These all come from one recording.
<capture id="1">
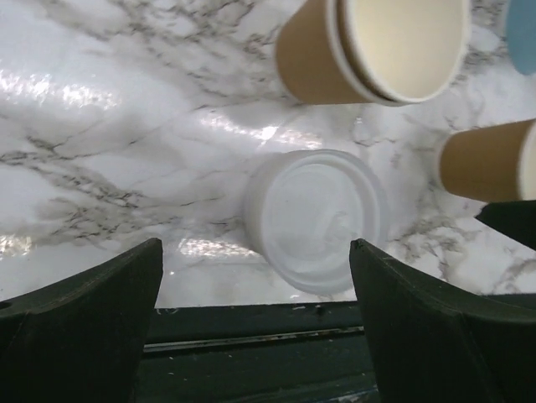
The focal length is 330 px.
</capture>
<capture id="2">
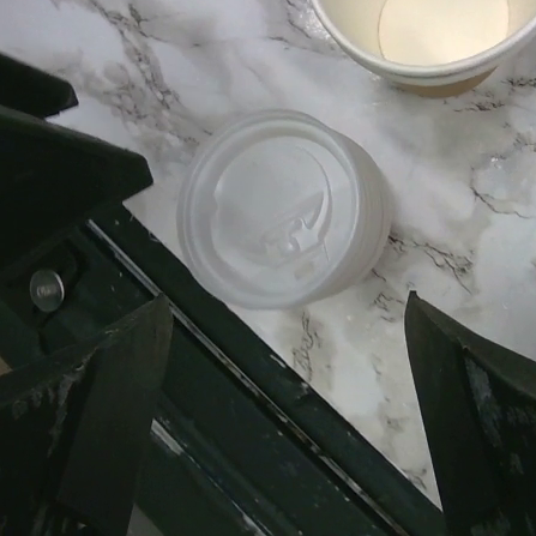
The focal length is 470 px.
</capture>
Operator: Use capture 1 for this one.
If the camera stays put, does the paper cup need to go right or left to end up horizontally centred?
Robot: left
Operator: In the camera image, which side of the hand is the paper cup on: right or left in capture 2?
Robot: right
